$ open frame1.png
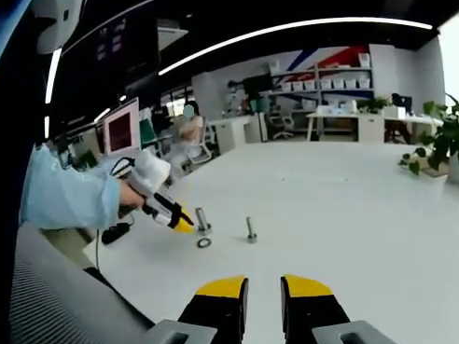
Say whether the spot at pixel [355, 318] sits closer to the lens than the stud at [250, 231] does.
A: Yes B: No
A
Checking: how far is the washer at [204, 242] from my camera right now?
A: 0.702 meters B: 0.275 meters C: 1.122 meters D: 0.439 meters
D
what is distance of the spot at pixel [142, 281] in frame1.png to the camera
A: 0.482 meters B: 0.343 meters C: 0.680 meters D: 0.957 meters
B
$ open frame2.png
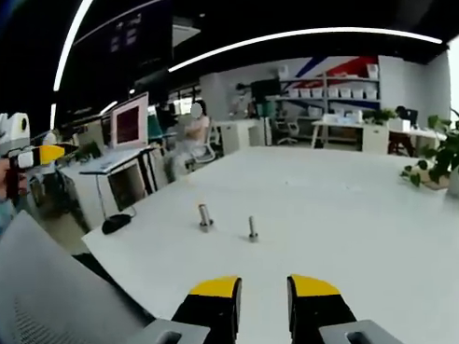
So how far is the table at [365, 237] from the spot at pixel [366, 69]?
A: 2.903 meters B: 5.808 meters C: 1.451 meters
B
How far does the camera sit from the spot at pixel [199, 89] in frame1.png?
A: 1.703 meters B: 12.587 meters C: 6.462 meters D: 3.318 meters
C
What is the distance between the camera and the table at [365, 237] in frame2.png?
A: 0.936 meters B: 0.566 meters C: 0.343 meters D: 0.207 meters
C
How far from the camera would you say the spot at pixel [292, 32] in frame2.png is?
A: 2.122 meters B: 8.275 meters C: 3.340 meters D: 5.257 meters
C
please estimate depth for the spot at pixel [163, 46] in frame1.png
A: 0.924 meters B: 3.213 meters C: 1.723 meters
B
